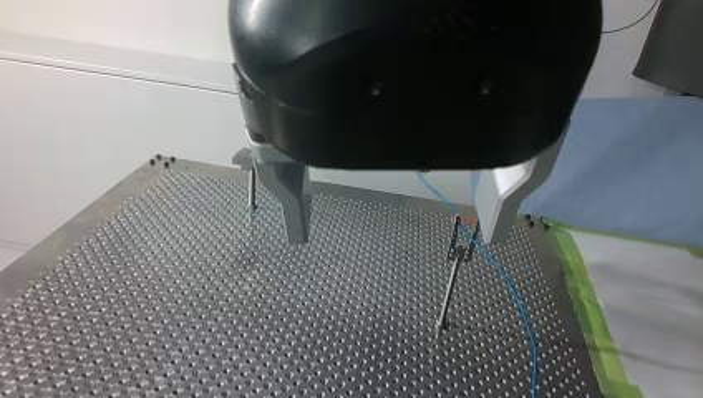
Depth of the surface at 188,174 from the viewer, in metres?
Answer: Approximately 1.000 m.
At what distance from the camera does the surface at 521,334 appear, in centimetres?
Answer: Approximately 69.2 cm.
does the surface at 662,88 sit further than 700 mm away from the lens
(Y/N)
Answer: Y.
